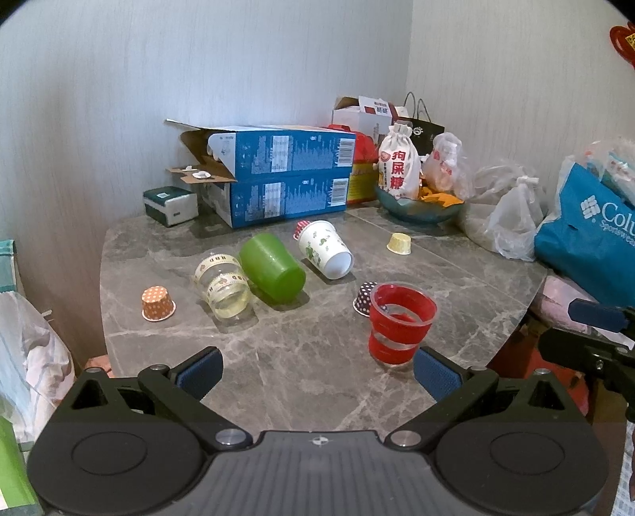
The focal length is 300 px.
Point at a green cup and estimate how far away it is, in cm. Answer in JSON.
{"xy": [272, 269], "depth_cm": 36.3}
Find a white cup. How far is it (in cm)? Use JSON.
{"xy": [320, 242], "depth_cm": 43.4}
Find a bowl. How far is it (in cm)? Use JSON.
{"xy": [408, 210], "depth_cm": 63.8}
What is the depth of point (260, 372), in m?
0.29
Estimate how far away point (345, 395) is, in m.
0.27
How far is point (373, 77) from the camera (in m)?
0.87
